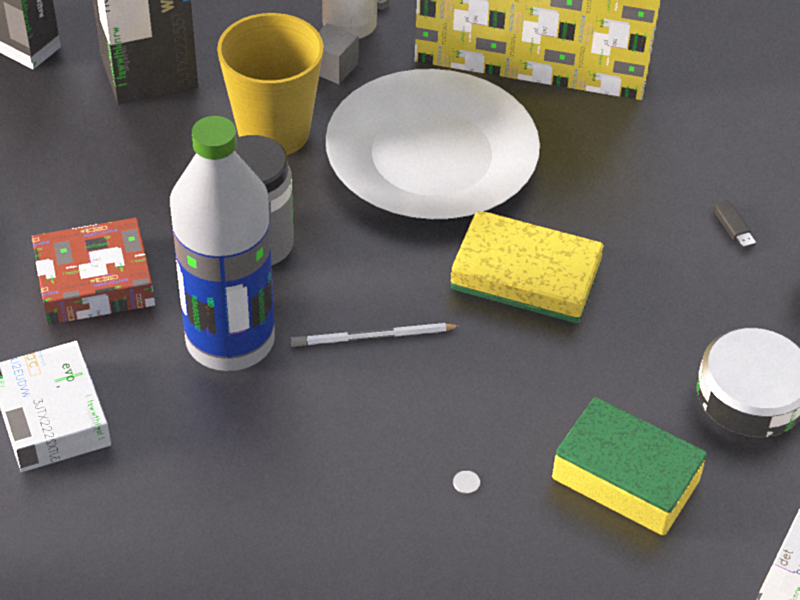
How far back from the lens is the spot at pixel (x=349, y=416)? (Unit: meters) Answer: 1.29 meters
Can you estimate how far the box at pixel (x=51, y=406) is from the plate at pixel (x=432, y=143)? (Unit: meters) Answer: 0.42 meters
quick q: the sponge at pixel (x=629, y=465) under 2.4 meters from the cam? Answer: yes
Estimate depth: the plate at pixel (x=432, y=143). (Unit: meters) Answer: 1.48 meters
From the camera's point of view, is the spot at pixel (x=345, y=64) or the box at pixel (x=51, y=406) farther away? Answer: the spot at pixel (x=345, y=64)
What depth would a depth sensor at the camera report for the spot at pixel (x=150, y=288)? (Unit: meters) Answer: 1.34 meters
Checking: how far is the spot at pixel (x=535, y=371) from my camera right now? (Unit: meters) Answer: 1.33 meters
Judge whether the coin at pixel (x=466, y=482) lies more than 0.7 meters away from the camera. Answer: yes
